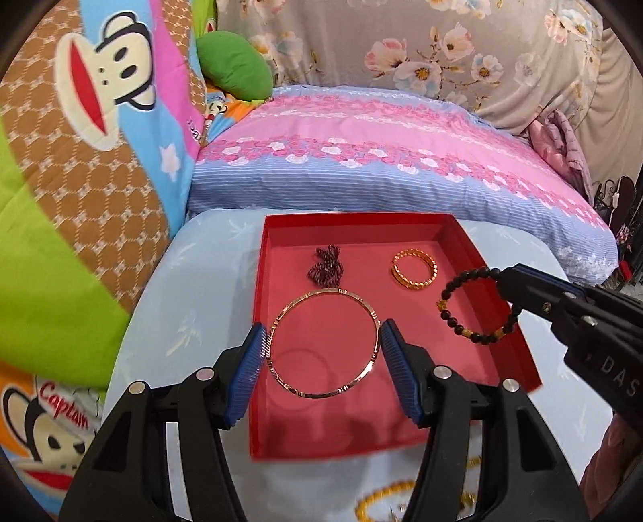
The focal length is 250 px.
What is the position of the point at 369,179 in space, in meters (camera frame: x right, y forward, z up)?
(0.076, 0.374, 0.130)

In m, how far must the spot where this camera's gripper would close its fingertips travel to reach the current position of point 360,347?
0.107

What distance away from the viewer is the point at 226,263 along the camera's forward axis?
0.287 metres

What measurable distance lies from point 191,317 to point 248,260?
9.9 centimetres

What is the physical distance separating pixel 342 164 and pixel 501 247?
296 mm

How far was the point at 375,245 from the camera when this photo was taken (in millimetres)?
310

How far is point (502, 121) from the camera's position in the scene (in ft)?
2.609

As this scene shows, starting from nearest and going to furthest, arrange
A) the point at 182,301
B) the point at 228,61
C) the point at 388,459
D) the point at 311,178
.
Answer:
the point at 388,459 → the point at 182,301 → the point at 311,178 → the point at 228,61

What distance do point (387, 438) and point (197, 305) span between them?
0.751 ft

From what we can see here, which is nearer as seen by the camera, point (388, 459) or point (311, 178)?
point (388, 459)

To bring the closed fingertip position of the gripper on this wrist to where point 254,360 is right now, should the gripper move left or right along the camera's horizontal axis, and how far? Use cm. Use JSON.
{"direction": "left", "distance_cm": 2.9}

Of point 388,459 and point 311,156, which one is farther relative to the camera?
point 311,156

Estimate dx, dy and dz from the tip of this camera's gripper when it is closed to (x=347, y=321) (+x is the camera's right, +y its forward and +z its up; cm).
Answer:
(2.6, 10.9, -2.5)

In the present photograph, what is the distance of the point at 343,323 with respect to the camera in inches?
9.35

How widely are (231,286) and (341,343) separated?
13.5 cm

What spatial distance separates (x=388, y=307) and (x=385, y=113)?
68.0 cm

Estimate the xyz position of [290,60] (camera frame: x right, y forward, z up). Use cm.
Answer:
(-13.1, 78.1, 84.2)

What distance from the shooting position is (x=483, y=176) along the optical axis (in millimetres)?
423

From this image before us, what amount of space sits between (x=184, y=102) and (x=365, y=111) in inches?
20.79

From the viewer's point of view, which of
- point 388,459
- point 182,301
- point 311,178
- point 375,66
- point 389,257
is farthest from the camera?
point 375,66

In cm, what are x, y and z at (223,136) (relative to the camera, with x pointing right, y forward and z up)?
(-22.4, 48.2, 28.3)

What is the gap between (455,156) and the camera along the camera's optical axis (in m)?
0.477

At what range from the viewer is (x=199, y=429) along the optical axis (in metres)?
0.049

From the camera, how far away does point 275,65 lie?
2.550 ft

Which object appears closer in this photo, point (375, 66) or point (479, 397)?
point (479, 397)

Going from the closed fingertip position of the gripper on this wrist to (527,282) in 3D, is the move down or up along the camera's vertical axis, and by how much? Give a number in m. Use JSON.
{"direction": "up", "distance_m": 0.024}

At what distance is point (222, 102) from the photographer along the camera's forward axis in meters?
0.550
